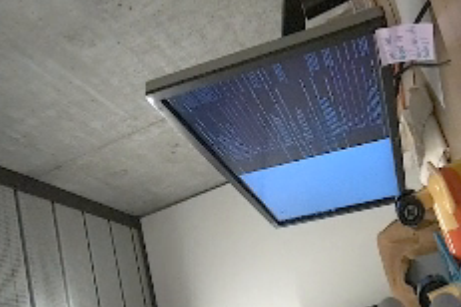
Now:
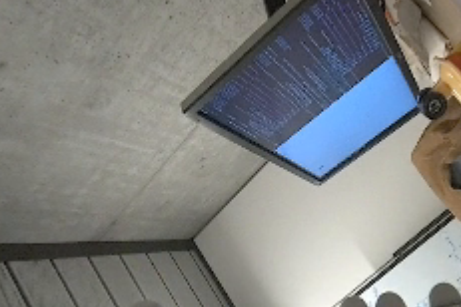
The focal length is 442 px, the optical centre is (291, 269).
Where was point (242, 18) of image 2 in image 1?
[263, 30]
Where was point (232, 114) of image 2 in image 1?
[202, 120]
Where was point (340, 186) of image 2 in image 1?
[296, 237]
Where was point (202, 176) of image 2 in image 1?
[170, 161]
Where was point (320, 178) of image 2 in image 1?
[279, 221]
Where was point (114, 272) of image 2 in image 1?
[38, 216]
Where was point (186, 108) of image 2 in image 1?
[150, 91]
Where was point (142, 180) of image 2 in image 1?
[104, 138]
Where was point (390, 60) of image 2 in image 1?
[385, 141]
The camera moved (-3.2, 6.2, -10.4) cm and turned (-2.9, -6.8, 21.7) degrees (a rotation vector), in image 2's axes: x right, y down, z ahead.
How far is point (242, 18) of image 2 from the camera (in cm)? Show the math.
In image 1: (263, 30)
Lens distortion: small, but non-square pixels can throw off triangulation
Depth ~ 162.4 cm
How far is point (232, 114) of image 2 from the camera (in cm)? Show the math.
In image 1: (202, 120)
Lens distortion: small, but non-square pixels can throw off triangulation
Depth ~ 87.0 cm
